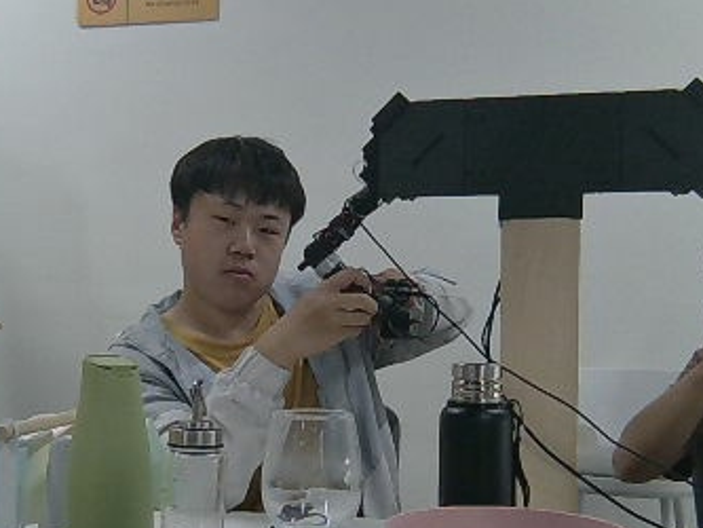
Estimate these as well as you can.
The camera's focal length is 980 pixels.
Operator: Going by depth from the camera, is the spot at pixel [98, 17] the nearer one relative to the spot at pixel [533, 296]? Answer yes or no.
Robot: no
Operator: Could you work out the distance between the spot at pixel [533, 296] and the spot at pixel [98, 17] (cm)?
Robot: approx. 188 cm
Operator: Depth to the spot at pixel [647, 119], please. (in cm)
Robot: approx. 121 cm
